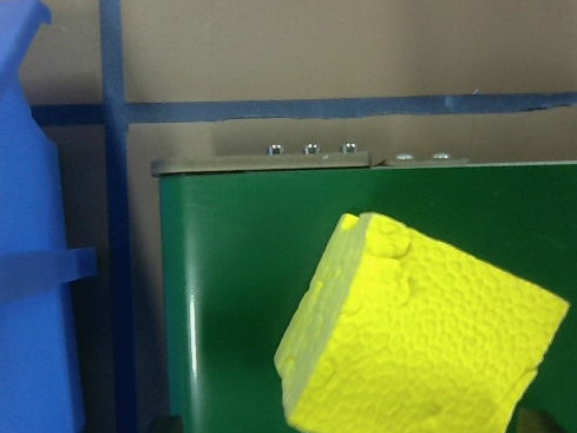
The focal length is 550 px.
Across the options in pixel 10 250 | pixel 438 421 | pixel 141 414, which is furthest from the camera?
pixel 141 414

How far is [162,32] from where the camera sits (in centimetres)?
26.8

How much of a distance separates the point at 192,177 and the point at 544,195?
0.427ft

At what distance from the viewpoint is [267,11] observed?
0.269 meters

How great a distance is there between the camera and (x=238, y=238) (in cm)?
20.0

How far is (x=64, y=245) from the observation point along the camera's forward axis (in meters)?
0.259

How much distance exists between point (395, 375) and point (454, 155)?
144 mm

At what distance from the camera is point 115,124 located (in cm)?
26.7

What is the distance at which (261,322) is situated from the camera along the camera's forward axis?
0.662 ft

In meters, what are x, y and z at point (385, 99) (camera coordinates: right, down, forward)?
(0.048, -0.058, 0.271)

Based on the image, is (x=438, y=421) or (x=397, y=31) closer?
(x=438, y=421)

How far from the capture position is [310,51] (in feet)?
0.885

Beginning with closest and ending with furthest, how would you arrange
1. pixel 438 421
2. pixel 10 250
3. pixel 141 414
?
pixel 438 421
pixel 10 250
pixel 141 414

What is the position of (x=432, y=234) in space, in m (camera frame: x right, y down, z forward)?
(0.053, 0.007, 0.200)

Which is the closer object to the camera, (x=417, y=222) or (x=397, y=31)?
(x=417, y=222)

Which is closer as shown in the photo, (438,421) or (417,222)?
(438,421)

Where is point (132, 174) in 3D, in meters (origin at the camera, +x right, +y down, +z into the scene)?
(-0.075, -0.020, 0.267)

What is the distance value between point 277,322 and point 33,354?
0.303 feet

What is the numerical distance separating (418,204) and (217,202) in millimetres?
73

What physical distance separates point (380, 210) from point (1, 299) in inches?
5.15

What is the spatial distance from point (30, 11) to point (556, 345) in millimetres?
235

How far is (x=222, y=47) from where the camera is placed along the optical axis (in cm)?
26.9

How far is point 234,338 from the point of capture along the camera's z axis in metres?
0.202
